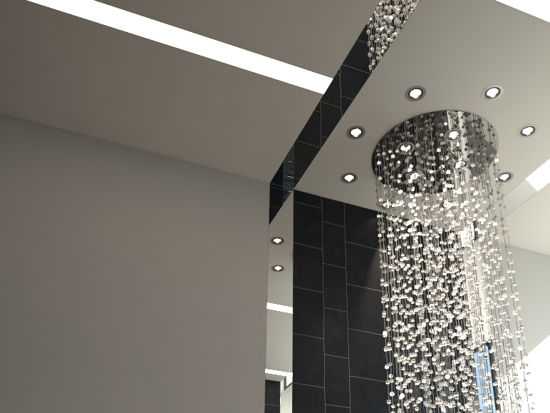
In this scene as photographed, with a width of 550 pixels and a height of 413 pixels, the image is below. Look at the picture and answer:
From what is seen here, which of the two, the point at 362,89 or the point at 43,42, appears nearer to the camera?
the point at 43,42

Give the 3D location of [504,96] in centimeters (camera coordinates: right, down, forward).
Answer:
(216, -99, 633)

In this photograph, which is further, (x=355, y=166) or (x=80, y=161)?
(x=355, y=166)

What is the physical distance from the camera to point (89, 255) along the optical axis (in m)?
6.02

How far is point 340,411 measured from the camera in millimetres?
6069

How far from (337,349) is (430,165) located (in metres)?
2.12

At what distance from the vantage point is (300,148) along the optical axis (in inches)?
272

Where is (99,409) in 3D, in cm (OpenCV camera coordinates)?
(-157, 177, 519)

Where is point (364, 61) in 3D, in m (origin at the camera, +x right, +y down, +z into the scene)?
(0.79, -1.24, 6.01)

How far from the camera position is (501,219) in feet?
21.2

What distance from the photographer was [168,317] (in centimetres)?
596

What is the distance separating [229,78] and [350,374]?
3.15 meters

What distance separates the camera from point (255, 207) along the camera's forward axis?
280 inches

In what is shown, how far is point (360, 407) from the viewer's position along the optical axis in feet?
20.3

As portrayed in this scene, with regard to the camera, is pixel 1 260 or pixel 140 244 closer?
pixel 1 260

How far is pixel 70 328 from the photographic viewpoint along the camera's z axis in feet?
18.1

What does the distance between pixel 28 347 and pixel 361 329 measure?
3484mm

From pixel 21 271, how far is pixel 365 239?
12.7ft

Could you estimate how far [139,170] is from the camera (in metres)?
6.79

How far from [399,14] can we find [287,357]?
126 inches

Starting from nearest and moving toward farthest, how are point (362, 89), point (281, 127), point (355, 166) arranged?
point (362, 89), point (281, 127), point (355, 166)

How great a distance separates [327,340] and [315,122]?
223 cm

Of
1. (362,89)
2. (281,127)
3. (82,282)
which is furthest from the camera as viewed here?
(281,127)
